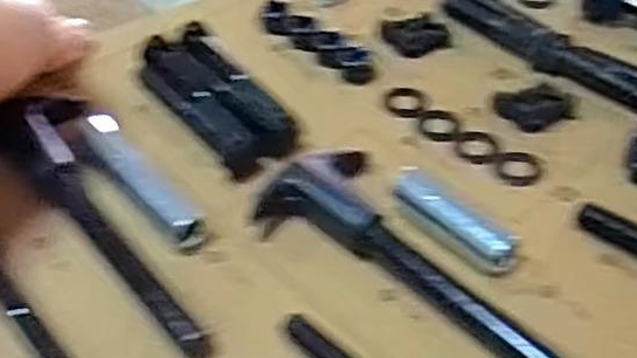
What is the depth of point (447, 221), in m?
0.272
